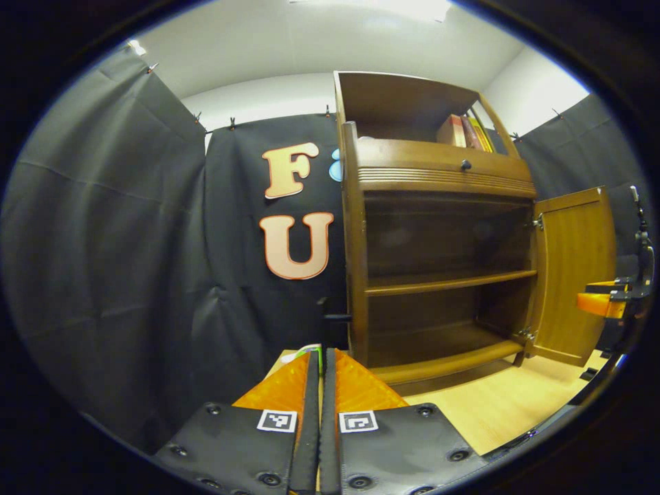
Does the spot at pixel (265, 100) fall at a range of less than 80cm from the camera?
no
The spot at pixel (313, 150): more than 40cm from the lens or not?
yes
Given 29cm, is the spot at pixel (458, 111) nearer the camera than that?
no
